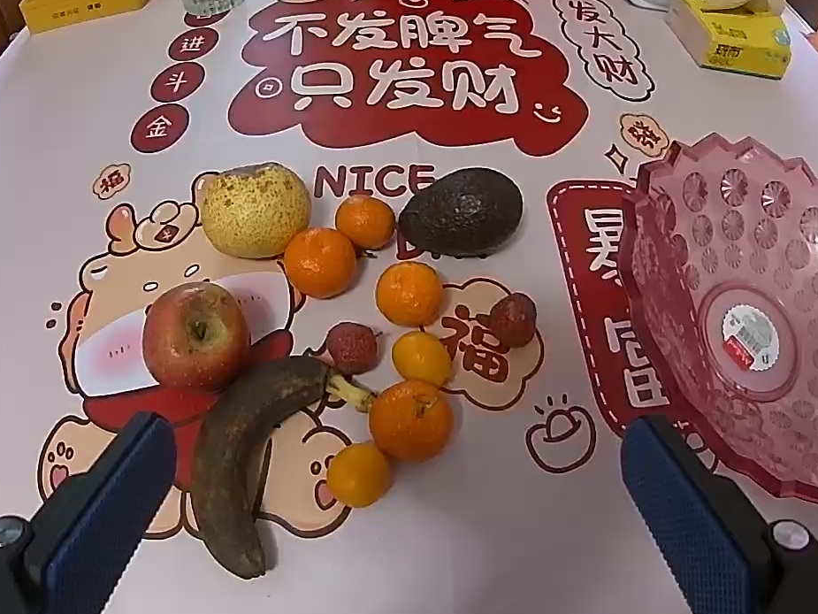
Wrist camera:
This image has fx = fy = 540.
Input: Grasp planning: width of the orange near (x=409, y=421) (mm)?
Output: 44 millimeters
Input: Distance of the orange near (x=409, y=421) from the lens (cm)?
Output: 27.1 centimeters
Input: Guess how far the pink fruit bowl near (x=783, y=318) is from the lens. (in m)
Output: 0.339 meters
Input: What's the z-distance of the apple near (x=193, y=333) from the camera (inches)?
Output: 11.0 inches
